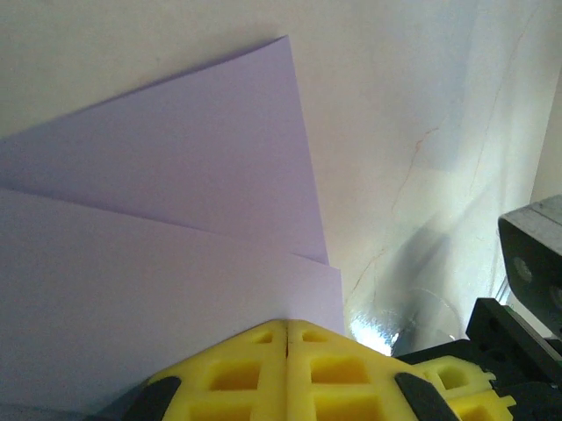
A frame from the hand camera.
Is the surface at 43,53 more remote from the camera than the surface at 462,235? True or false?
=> False.
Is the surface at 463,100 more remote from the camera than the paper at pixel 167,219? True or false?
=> True.
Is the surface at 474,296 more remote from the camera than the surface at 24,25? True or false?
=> True.
